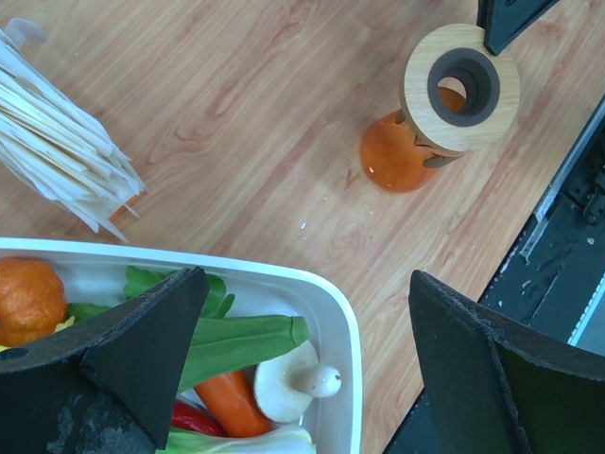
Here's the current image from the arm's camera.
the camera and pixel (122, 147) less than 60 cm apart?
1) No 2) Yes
2) Yes
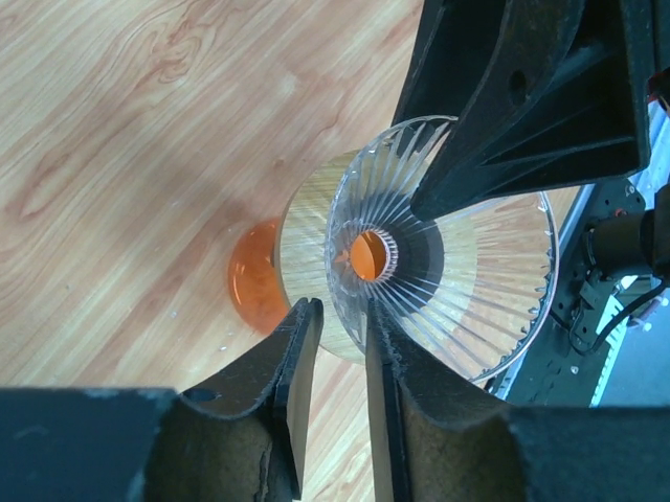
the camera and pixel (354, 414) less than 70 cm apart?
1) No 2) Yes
2) Yes
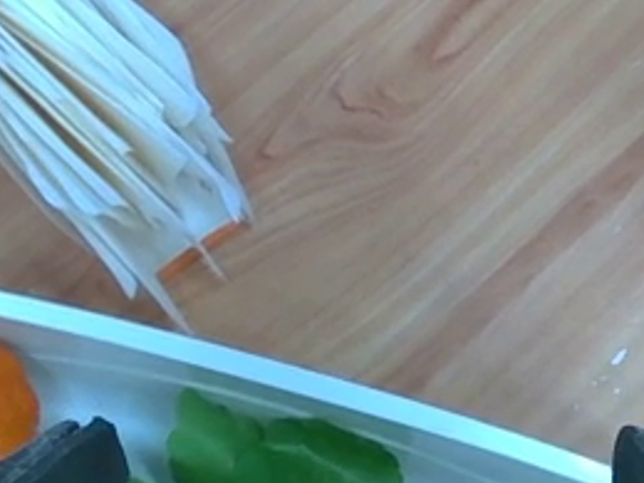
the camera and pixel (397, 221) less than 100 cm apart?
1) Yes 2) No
1) Yes
